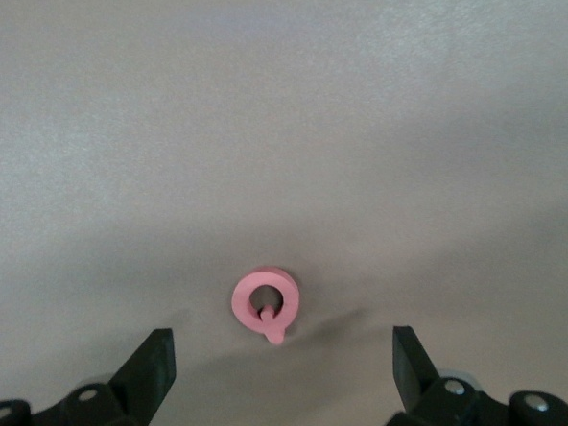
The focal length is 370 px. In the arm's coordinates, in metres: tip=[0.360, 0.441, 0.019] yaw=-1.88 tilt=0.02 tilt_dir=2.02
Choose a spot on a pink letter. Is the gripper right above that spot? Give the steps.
Pink letter: pixel (266, 301)
Spot straight below the gripper: (287, 314)
Error right in the image ≈ -0.011 m
Error up in the image ≈ 0.005 m
Image right, in the arm's axes = (cos(yaw), sin(yaw)) = (cos(-1.88), sin(-1.88)) = (-0.304, -0.953)
Image up, in the arm's axes = (-sin(yaw), cos(yaw)) = (0.953, -0.304)
Move = error right × image right + error up × image up = -0.011 × (-0.304, -0.953) + 0.005 × (0.953, -0.304) = (0.008, 0.009) m
Goal = tip + move = (0.360, 0.441) + (0.008, 0.009) = (0.368, 0.450) m
Distance to move = √(0.008² + 0.009²) = 0.012 m
Lined up (within 0.02 m)? 0.012 < 0.02, so yes
